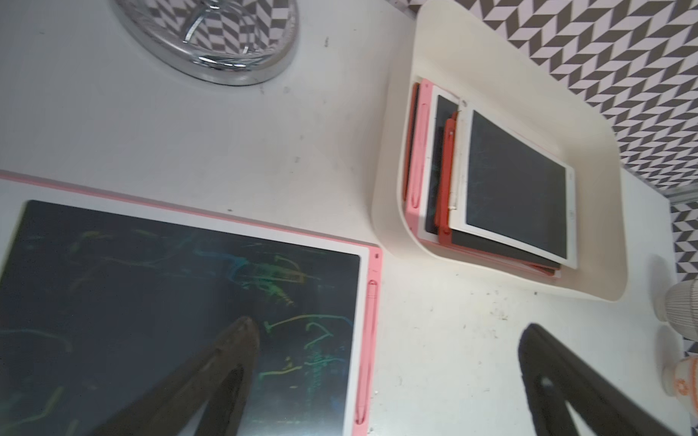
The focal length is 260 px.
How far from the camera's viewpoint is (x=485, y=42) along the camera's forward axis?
319 millimetres

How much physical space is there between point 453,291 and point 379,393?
5.68 inches

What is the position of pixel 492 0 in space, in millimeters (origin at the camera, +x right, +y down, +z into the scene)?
(188, -267, 328)

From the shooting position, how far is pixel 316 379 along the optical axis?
235mm

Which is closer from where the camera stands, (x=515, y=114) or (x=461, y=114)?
(x=461, y=114)

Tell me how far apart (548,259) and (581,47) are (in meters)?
0.292

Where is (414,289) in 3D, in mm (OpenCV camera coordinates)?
(78, 79, 299)

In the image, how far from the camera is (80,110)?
0.216 metres

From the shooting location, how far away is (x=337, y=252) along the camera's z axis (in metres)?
0.267

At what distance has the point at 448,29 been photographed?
0.310 meters

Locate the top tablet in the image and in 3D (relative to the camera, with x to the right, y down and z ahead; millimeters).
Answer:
(516, 184), at (238, -45, 353)

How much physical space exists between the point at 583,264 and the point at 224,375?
0.505 meters

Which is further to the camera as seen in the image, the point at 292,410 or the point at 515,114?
the point at 515,114

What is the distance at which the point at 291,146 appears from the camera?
277 mm

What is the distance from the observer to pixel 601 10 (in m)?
0.315

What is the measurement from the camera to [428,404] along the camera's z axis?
269mm

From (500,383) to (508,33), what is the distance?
1.471ft

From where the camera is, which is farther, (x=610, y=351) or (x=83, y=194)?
(x=610, y=351)
